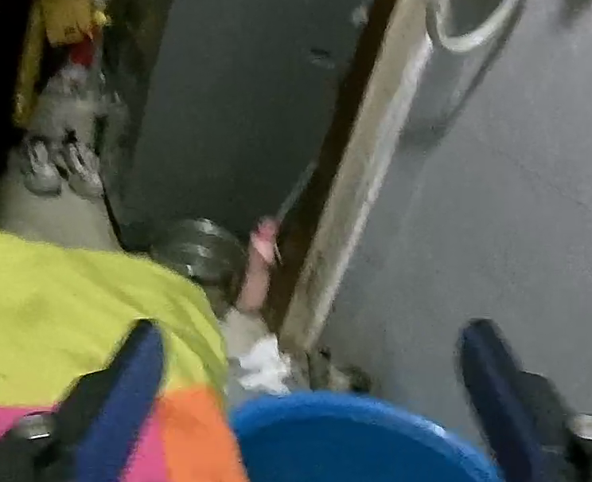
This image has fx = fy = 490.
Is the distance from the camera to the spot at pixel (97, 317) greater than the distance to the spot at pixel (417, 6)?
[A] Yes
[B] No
B
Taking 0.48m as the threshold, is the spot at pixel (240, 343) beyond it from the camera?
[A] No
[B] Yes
B
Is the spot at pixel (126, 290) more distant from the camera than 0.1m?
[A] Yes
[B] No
A
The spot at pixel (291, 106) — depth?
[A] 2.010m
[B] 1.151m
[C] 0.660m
B
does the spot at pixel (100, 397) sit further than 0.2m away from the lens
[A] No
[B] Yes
A
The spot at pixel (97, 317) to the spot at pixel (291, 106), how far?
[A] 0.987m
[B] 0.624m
A
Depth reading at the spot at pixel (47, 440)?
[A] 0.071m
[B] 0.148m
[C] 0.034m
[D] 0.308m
A
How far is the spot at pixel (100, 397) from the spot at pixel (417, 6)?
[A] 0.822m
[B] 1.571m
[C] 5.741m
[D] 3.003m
A
